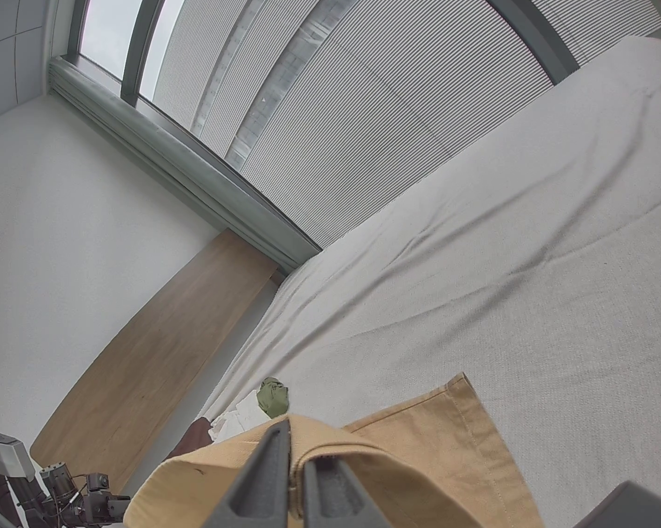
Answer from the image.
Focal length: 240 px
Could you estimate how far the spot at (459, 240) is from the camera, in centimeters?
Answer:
roughly 40.8 cm
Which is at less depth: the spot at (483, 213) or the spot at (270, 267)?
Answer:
the spot at (483, 213)
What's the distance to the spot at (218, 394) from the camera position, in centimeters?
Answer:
roughly 76.5 cm
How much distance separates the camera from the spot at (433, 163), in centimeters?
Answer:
roughly 91.3 cm
